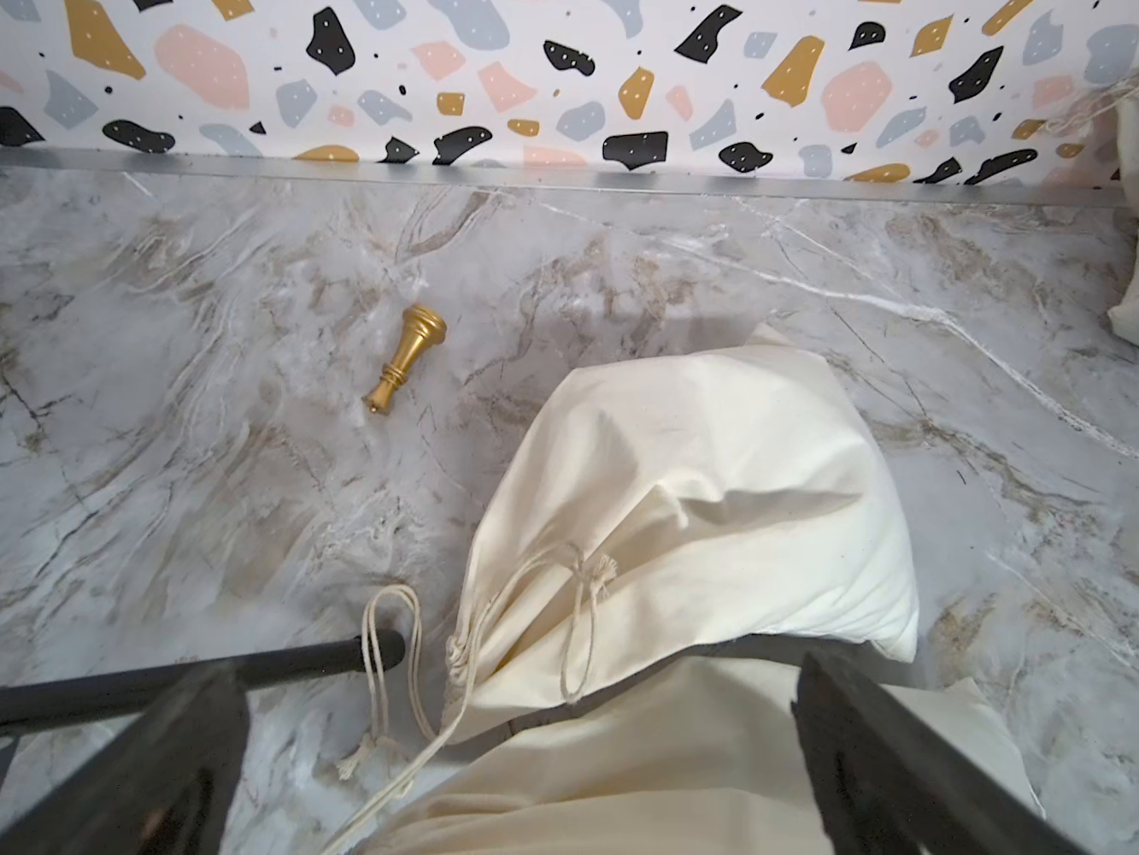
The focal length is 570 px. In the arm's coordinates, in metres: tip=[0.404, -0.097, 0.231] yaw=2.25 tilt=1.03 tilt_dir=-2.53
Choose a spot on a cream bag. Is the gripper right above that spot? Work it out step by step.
Cream bag: at (676, 771)
Going straight down, the gripper lands at: (475, 725)
Offset right in the picture ≈ 0.081 m
Offset up in the picture ≈ -0.016 m
Picture right, in the arm's axes = (cos(yaw), sin(yaw)) = (cos(2.25), sin(2.25)) = (-0.628, 0.778)
Picture up, in the arm's axes = (-sin(yaw), cos(yaw)) = (-0.778, -0.628)
Move = offset right · picture right + offset up · picture up = 0.081 · (-0.628, 0.778) + (-0.016) · (-0.778, -0.628) = (-0.038, 0.073) m
Target = tip + move = (0.404, -0.097) + (-0.038, 0.073) = (0.366, -0.024) m
Distance to move = √((-0.038)² + 0.073²) = 0.082 m
Lined up (within 0.02 m)? 0.082 ≥ 0.02, so no
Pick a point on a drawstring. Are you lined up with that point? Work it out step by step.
Drawstring: at (590, 571)
Going straight down, the gripper lands at: (475, 725)
Offset right in the picture ≈ 0.045 m
Offset up in the picture ≈ 0.051 m
Picture right, in the arm's axes = (cos(yaw), sin(yaw)) = (cos(2.25), sin(2.25)) = (-0.628, 0.778)
Picture up, in the arm's axes = (-sin(yaw), cos(yaw)) = (-0.778, -0.628)
Move = offset right · picture right + offset up · picture up = 0.045 · (-0.628, 0.778) + 0.051 · (-0.778, -0.628) = (-0.068, 0.003) m
Target = tip + move = (0.404, -0.097) + (-0.068, 0.003) = (0.336, -0.094) m
Distance to move = √((-0.068)² + 0.003²) = 0.068 m
Lined up (within 0.02 m)? 0.068 ≥ 0.02, so no
